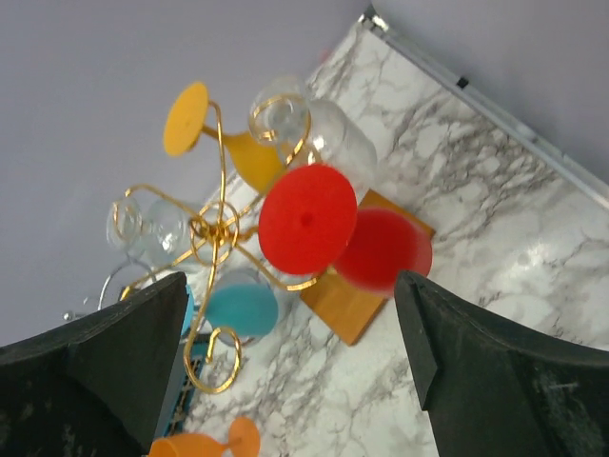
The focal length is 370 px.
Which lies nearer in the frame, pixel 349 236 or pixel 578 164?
pixel 349 236

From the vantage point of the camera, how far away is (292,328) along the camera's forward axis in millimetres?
641

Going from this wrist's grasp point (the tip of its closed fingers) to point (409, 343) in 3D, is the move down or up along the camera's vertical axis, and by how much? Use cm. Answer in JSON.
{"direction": "down", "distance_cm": 2.0}

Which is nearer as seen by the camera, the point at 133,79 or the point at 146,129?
the point at 133,79

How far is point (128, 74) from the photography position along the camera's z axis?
21.90 inches

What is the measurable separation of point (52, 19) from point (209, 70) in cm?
22.0

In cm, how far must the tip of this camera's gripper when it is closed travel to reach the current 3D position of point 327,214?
9.2

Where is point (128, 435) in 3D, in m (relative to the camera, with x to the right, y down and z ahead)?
(-0.047, 0.054, 0.098)

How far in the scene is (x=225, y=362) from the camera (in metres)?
0.71

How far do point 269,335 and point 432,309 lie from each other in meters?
0.59

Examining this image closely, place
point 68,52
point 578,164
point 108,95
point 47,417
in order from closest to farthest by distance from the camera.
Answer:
point 47,417
point 578,164
point 68,52
point 108,95

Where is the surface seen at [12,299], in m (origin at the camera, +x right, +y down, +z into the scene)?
(-0.606, 0.140, 0.758)

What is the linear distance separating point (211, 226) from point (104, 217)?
520 mm

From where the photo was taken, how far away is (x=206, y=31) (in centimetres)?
56.9

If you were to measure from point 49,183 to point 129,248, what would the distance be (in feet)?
1.24

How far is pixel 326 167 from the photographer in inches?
9.50

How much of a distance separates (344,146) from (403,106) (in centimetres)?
33.5

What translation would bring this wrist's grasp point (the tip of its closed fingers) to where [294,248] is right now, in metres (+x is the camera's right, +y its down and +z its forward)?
(-0.002, -0.009, 0.091)

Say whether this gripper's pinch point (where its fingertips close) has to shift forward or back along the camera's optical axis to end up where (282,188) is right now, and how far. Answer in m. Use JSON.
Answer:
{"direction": "forward", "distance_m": 0.106}

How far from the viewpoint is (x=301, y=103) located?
10.66 inches

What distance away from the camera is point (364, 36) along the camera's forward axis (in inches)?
26.12

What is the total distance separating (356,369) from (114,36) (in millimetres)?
591

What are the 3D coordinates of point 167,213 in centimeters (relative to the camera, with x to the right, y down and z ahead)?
(-13.9, -1.7, 37.1)

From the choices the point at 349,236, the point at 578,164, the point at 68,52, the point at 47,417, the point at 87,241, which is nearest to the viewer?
the point at 47,417

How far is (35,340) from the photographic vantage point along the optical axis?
8.2 cm

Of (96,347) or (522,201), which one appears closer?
(96,347)

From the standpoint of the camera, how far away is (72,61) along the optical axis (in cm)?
50.7
